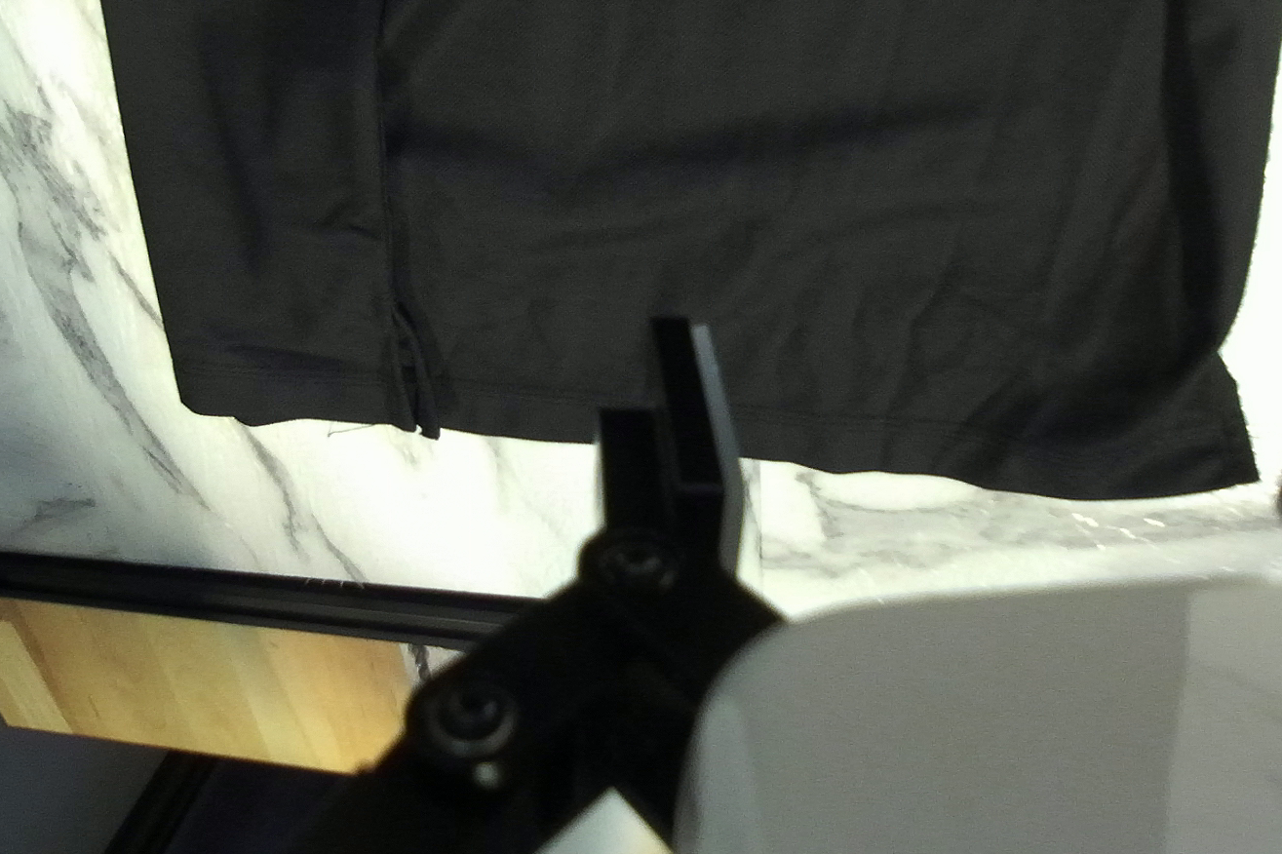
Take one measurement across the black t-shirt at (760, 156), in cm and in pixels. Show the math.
Physical span ≈ 35.3 cm
Edge pixels: (130, 156), (1263, 156)
Apparent span = 1263 − 130 = 1133 px
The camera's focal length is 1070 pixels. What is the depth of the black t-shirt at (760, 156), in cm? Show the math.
Depth = focal length × physical span / apparent span = 1070 × 35.3 / 1133 = 33.3 cm
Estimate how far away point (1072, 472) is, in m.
0.36
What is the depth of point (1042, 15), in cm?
28.9
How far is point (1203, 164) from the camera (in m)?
0.30
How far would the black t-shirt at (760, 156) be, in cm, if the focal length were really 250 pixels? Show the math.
Depth = focal length × physical span / apparent span = 250 × 35.3 / 1133 = 7.8 cm
